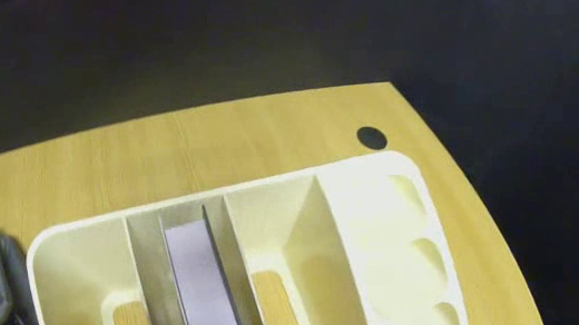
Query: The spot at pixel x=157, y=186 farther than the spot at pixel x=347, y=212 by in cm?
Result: 18.2 centimeters
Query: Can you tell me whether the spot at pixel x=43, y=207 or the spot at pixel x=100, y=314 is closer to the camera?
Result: the spot at pixel x=100, y=314
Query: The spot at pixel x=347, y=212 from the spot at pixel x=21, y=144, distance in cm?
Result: 51.7 centimeters
